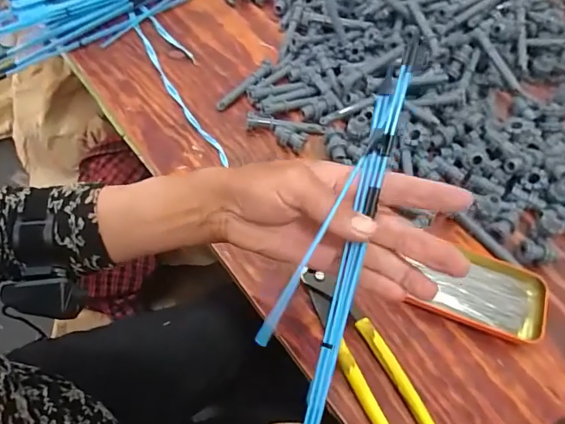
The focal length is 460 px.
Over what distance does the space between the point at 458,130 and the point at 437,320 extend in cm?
23.6

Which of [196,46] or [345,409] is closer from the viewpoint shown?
[345,409]

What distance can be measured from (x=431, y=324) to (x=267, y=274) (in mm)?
167

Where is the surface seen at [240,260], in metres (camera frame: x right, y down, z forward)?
(-0.046, 0.051, 0.467)

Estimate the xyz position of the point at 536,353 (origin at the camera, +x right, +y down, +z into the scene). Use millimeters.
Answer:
(241, 138, 461)

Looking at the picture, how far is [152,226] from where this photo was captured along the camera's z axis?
35.4 centimetres

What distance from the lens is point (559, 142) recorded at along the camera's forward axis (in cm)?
59.9

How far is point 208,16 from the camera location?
0.685 meters

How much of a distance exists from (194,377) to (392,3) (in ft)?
1.851

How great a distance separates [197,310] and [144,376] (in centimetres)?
12.0

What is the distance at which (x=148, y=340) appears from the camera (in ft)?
2.005

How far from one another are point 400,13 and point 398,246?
429 mm

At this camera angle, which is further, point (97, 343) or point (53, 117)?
point (53, 117)

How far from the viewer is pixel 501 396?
43.1 centimetres

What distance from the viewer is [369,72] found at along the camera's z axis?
0.585 metres

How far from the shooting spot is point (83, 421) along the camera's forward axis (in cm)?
44.9

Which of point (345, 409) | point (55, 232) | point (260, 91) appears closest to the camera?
point (55, 232)

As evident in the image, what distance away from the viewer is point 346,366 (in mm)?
415

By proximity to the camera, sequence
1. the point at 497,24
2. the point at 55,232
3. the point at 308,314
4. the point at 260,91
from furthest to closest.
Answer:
the point at 497,24 > the point at 260,91 > the point at 308,314 > the point at 55,232

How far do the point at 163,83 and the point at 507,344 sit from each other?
49.2cm

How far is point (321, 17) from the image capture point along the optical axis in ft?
2.198

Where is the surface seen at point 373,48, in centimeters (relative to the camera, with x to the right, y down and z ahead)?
(11.2, -20.7, 62.8)

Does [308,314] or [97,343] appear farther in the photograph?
[97,343]
